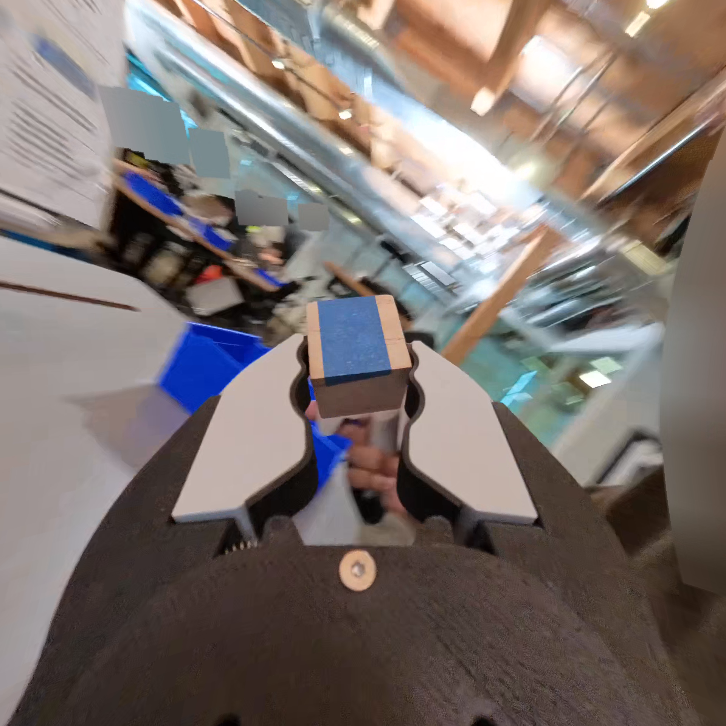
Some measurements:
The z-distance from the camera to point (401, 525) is 51 cm.
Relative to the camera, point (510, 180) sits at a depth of 242 cm.
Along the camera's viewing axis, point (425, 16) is 266 cm out.
